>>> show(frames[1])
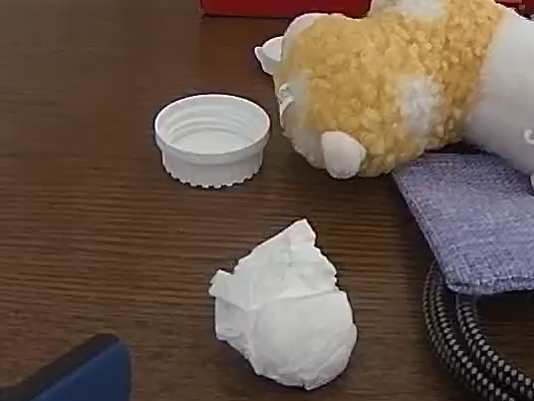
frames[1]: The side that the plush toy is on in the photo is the right.
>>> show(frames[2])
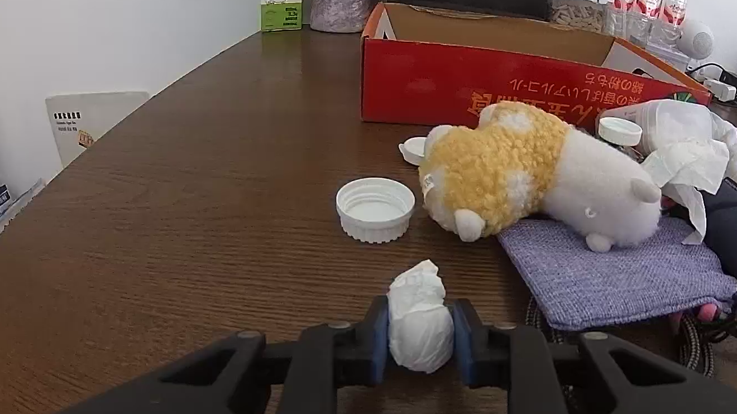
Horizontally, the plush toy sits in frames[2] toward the right.
